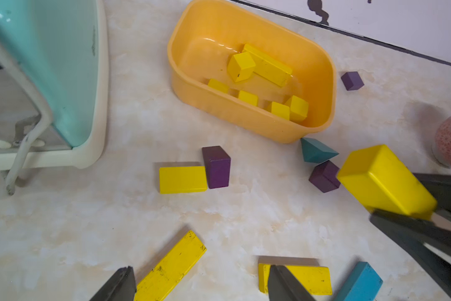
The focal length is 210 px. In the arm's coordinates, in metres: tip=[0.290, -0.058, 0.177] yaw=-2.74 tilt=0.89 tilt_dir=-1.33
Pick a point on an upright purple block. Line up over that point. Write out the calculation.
Upright purple block: at (216, 167)
Spot straight below the gripper: (173, 266)
Error right in the image ≈ 0.051 m
Error up in the image ≈ 0.109 m
Image right, in the arm's axes = (cos(yaw), sin(yaw)) = (cos(-2.74), sin(-2.74)) = (-0.920, -0.391)
Image up, in the arm's axes = (-sin(yaw), cos(yaw)) = (0.391, -0.920)
Move = error right * image right + error up * image up = 0.051 * (-0.920, -0.391) + 0.109 * (0.391, -0.920) = (-0.004, -0.120) m
Target = tip + move = (0.290, -0.058) + (-0.004, -0.120) = (0.286, -0.178) m
Length of the move = sqrt((-0.004)^2 + (-0.120)^2) = 0.120 m
Lined up before moving (within 0.02 m)? 0.120 >= 0.02, so no
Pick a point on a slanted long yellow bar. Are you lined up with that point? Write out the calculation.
Slanted long yellow bar: at (170, 273)
Spot straight below the gripper: (173, 266)
Error right in the image ≈ -0.004 m
Error up in the image ≈ -0.006 m
Image right, in the arm's axes = (cos(yaw), sin(yaw)) = (cos(-2.74), sin(-2.74)) = (-0.920, -0.391)
Image up, in the arm's axes = (-sin(yaw), cos(yaw)) = (0.391, -0.920)
Move = error right * image right + error up * image up = -0.004 * (-0.920, -0.391) + (-0.006) * (0.391, -0.920) = (0.001, 0.007) m
Target = tip + move = (0.290, -0.058) + (0.001, 0.007) = (0.291, -0.051) m
Length of the move = sqrt(0.001^2 + 0.007^2) = 0.007 m
Lined up (within 0.02 m)? 0.007 < 0.02, so yes
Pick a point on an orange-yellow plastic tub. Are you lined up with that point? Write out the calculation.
Orange-yellow plastic tub: at (239, 120)
Spot straight below the gripper: (173, 266)
Error right in the image ≈ 0.086 m
Error up in the image ≈ 0.179 m
Image right, in the arm's axes = (cos(yaw), sin(yaw)) = (cos(-2.74), sin(-2.74)) = (-0.920, -0.391)
Image up, in the arm's axes = (-sin(yaw), cos(yaw)) = (0.391, -0.920)
Move = error right * image right + error up * image up = 0.086 * (-0.920, -0.391) + 0.179 * (0.391, -0.920) = (-0.009, -0.198) m
Target = tip + move = (0.290, -0.058) + (-0.009, -0.198) = (0.281, -0.256) m
Length of the move = sqrt((-0.009)^2 + (-0.198)^2) = 0.198 m
Lined up (within 0.02 m)? 0.198 >= 0.02, so no
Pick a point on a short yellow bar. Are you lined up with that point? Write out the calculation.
Short yellow bar: at (182, 179)
Spot straight below the gripper: (173, 266)
Error right in the image ≈ 0.007 m
Error up in the image ≈ 0.094 m
Image right, in the arm's axes = (cos(yaw), sin(yaw)) = (cos(-2.74), sin(-2.74)) = (-0.920, -0.391)
Image up, in the arm's axes = (-sin(yaw), cos(yaw)) = (0.391, -0.920)
Move = error right * image right + error up * image up = 0.007 * (-0.920, -0.391) + 0.094 * (0.391, -0.920) = (0.030, -0.089) m
Target = tip + move = (0.290, -0.058) + (0.030, -0.089) = (0.320, -0.147) m
Length of the move = sqrt(0.030^2 + (-0.089)^2) = 0.094 m
Lined up (within 0.02 m)? 0.094 >= 0.02, so no
